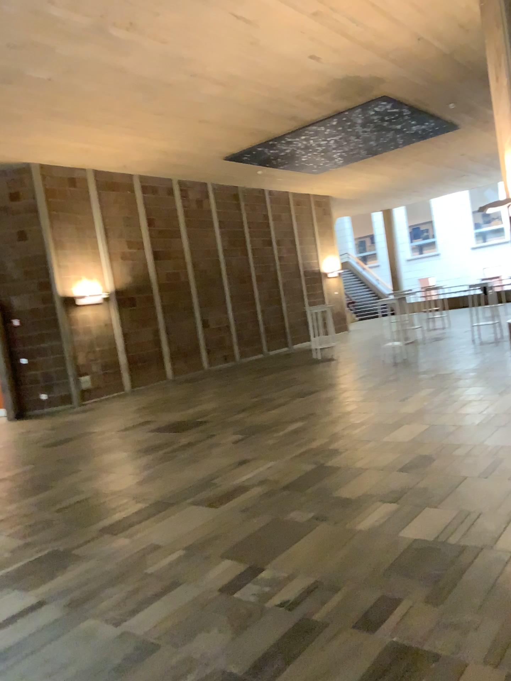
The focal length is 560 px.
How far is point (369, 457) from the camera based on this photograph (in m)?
4.78

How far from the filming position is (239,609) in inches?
108

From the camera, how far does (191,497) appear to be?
4.47 metres

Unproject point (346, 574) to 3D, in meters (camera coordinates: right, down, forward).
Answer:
(0.46, 1.22, 2.91)

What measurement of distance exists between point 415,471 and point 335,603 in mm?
1867

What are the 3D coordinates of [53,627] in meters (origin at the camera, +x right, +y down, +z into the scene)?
(-1.02, 1.45, 2.83)

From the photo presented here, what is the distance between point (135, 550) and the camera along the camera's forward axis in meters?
3.63

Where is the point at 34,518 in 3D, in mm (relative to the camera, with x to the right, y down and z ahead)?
(-1783, 1449, 4539)

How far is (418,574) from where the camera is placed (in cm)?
280

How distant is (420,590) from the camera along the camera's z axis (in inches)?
104

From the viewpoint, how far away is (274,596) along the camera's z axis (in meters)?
2.81

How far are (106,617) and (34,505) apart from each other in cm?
230

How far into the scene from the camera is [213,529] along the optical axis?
3.79 m

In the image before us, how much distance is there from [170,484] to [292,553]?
186cm

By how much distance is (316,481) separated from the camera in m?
4.41
